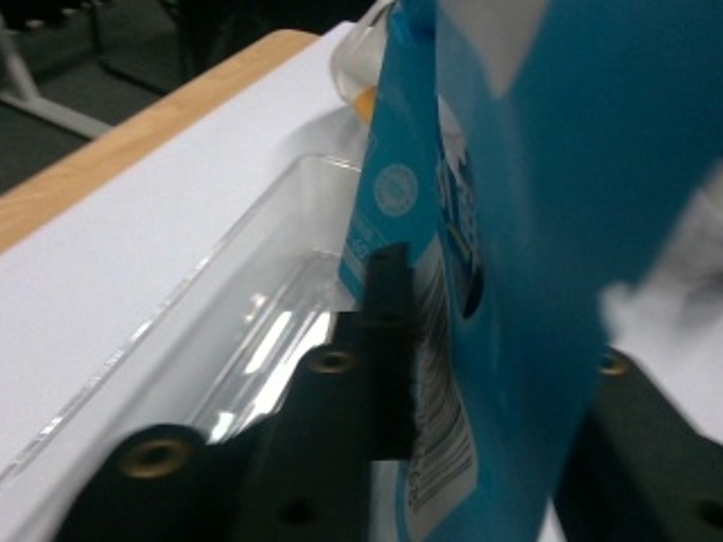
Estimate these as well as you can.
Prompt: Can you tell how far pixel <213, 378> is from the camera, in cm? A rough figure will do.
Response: It's about 28 centimeters away.

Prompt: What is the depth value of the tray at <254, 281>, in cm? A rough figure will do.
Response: Its depth is about 32 centimeters.

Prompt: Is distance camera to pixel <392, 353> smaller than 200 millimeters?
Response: Yes.

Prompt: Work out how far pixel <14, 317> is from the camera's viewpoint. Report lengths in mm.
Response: Close to 301 millimeters.

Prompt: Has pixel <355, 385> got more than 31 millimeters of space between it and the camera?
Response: Yes.

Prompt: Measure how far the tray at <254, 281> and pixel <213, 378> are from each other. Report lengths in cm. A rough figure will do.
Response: Estimated: 7 centimeters.

